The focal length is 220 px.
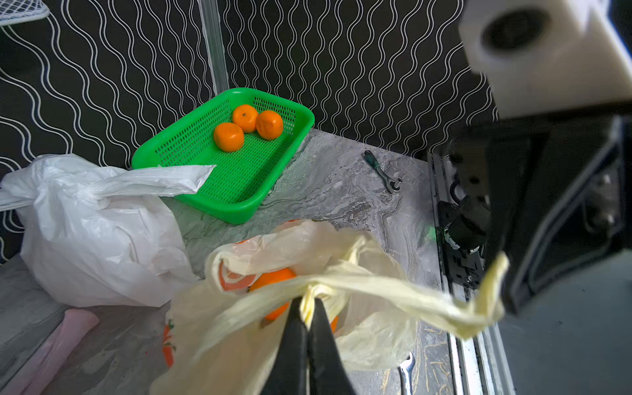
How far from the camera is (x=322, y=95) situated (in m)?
0.708

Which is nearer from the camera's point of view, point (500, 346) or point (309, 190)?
point (500, 346)

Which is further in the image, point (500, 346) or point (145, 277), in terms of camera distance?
point (500, 346)

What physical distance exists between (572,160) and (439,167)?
63.7 cm

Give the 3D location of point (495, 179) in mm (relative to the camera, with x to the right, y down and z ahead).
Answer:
(100, -4, 119)

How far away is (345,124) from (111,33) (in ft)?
1.985

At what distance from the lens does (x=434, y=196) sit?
0.586m

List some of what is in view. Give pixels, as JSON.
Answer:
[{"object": "yellow bag", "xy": [372, 338]}]

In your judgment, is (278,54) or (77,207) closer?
(77,207)

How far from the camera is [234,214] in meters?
0.383

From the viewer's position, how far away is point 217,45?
27.74 inches

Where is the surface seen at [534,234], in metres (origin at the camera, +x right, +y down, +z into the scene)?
(0.095, 0.019, 0.094)

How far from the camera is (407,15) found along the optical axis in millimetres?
518

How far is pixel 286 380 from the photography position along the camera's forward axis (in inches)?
2.26

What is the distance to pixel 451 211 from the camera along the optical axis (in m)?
0.545

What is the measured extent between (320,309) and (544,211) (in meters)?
0.103

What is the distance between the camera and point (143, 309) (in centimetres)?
34.0

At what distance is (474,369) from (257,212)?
450mm
